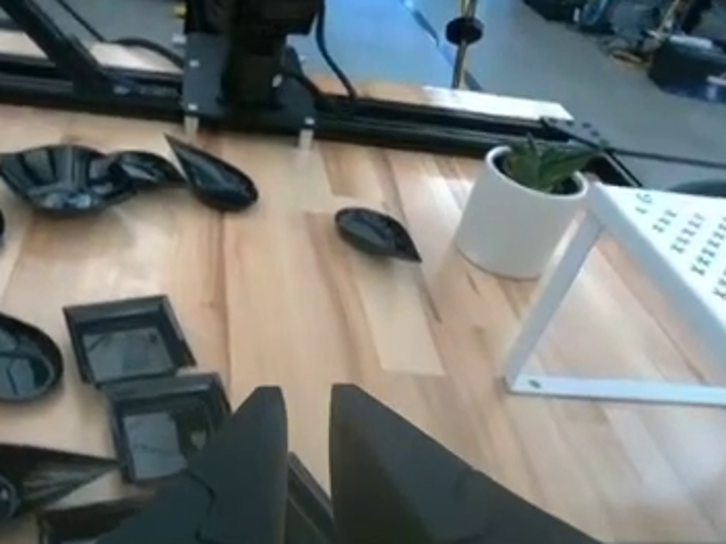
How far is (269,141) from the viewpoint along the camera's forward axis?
24.65 inches

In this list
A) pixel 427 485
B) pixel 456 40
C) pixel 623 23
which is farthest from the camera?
pixel 623 23

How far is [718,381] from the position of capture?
0.493 m

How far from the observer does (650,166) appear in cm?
314.1

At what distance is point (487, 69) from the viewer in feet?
12.151

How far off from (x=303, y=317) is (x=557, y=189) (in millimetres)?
218

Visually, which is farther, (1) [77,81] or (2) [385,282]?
(1) [77,81]

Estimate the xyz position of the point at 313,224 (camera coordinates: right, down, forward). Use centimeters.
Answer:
(-4.1, -3.7, 52.9)

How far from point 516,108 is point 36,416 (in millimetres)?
648

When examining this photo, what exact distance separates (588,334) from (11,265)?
0.398 meters

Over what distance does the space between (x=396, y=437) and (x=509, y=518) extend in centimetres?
2.1

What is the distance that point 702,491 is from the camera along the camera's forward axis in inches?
16.11

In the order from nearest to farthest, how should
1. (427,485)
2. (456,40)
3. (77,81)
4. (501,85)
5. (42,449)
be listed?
(427,485), (42,449), (77,81), (456,40), (501,85)

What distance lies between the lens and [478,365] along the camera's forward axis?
0.446m

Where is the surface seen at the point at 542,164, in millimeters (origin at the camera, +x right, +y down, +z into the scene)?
(126, -77, 515)

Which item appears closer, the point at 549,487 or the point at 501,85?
the point at 549,487

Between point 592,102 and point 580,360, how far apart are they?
343.1 cm

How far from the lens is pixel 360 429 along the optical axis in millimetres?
89

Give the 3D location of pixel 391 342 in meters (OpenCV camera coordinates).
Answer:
(0.017, 0.046, 0.440)

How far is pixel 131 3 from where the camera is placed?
889 millimetres

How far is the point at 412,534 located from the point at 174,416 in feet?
0.940

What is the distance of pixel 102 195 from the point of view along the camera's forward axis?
46.2cm

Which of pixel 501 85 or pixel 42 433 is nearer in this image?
pixel 42 433
